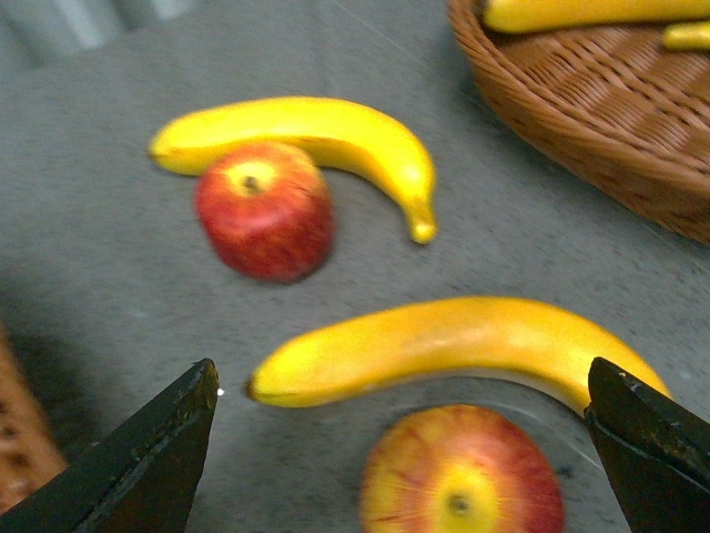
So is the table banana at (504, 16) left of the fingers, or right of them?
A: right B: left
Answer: A: right
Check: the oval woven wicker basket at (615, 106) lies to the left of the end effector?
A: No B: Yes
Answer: A: No
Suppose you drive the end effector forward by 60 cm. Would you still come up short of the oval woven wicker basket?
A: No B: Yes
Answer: A: No
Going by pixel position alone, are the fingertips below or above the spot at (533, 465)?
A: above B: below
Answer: A: above
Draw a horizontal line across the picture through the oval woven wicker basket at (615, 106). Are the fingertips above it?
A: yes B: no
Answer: B: no
